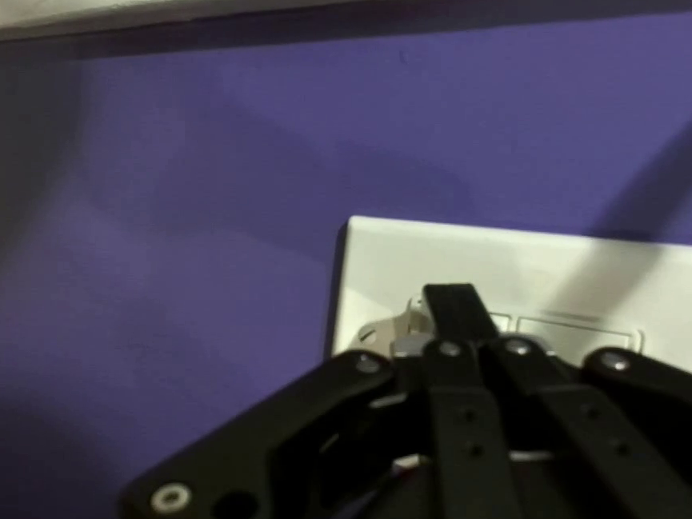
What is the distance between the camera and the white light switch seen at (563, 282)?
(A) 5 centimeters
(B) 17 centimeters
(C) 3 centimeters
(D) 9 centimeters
B
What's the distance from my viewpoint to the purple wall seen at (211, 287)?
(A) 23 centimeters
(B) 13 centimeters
A
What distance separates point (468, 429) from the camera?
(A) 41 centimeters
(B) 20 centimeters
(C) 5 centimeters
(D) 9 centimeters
D
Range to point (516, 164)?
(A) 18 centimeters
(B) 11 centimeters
A
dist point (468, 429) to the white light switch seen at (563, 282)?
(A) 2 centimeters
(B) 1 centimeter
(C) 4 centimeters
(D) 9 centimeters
D
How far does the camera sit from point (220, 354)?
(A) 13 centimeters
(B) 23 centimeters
B
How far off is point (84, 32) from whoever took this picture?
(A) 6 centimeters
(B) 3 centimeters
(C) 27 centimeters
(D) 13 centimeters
C
